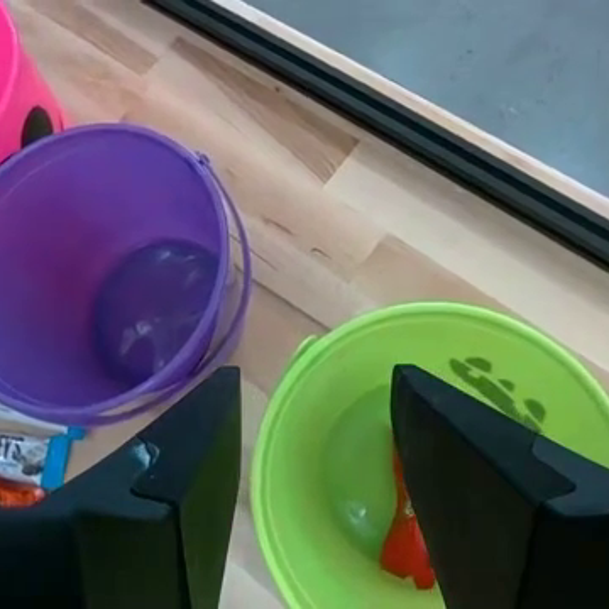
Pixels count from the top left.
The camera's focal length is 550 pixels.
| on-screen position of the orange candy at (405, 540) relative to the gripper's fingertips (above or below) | below |
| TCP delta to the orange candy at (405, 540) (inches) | right: 2, down: 7 and forward: 5 |
